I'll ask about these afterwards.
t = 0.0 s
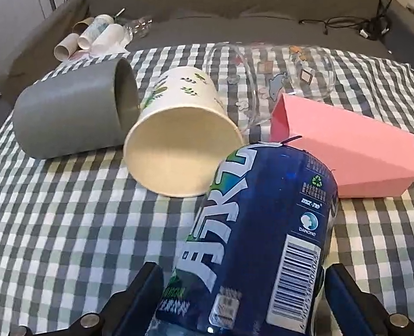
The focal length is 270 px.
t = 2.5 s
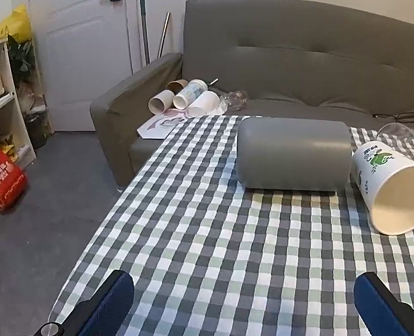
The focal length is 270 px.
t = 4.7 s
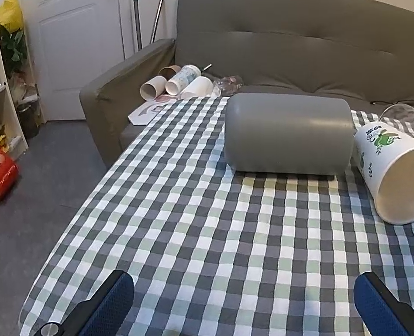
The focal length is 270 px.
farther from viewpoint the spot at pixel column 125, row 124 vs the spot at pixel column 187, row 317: the spot at pixel column 125, row 124
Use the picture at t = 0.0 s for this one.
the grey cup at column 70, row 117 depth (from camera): 17.7 cm
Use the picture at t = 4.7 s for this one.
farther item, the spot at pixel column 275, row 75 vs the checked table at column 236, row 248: the spot at pixel column 275, row 75
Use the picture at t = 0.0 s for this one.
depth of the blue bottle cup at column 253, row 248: 9.0 cm
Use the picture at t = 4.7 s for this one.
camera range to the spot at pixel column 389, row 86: 87.7 cm
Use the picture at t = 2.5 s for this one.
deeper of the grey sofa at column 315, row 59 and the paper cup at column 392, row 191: the grey sofa
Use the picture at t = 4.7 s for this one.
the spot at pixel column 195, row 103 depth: 37.7 cm
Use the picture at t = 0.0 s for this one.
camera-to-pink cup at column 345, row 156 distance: 13.3 cm
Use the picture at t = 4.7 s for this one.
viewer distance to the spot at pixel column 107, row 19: 120.8 cm
